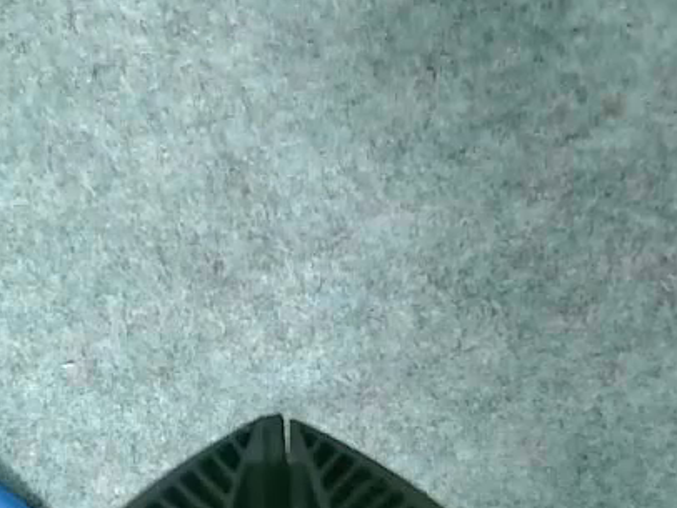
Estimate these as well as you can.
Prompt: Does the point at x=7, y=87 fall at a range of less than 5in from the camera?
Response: no

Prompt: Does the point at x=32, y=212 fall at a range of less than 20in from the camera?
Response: yes

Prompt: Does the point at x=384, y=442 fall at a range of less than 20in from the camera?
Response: yes

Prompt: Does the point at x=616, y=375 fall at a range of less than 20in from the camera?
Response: yes

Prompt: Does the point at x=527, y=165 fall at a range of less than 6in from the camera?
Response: no

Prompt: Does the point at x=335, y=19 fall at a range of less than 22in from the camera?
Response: yes

